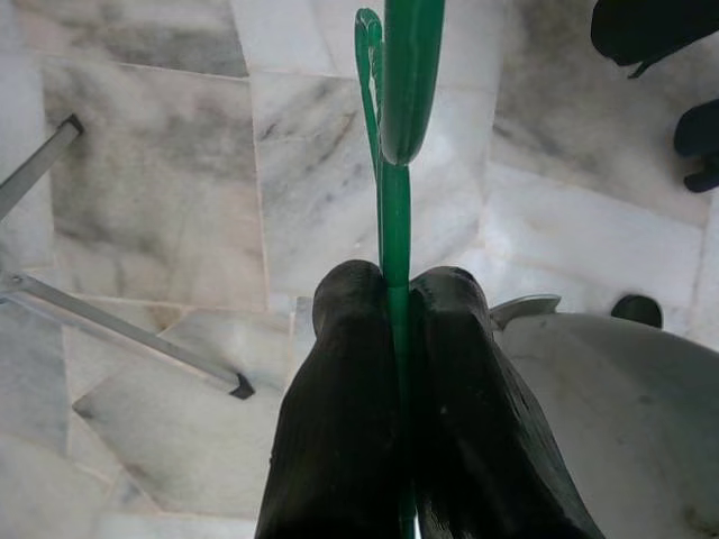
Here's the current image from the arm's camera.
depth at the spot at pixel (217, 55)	60.2 cm.
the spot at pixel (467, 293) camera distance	8.3 cm.
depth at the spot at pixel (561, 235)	58.2 cm.
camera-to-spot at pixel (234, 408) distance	62.5 cm.
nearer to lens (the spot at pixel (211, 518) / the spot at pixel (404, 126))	The spot at pixel (404, 126).
